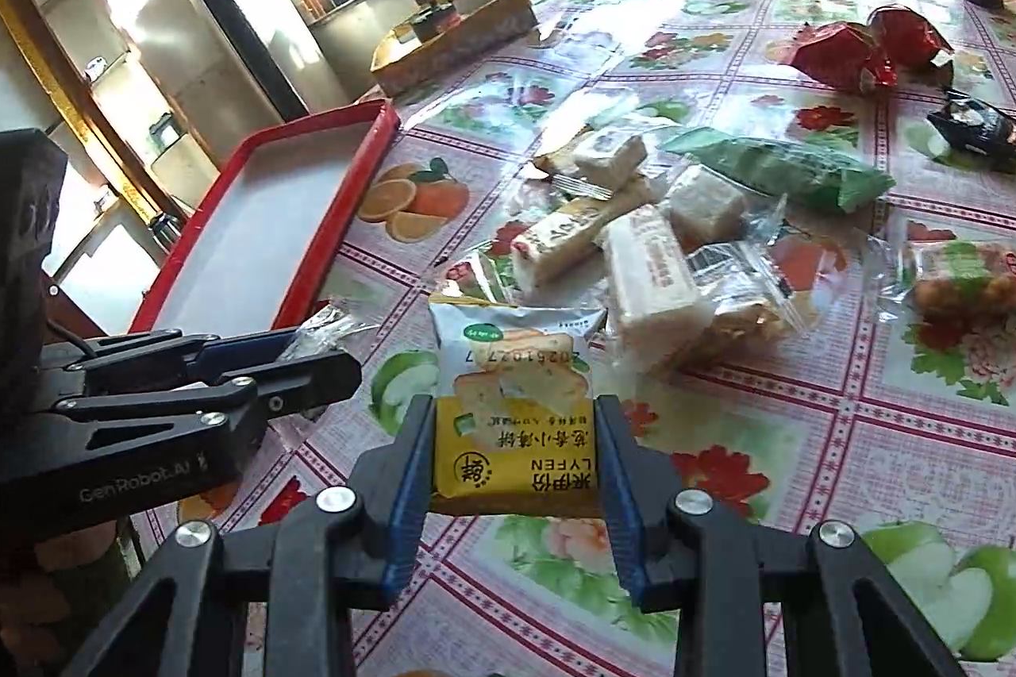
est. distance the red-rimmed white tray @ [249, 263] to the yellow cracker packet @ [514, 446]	339 mm.
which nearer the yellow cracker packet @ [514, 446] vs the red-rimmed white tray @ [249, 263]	The yellow cracker packet.
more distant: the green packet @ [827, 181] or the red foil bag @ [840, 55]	The red foil bag.
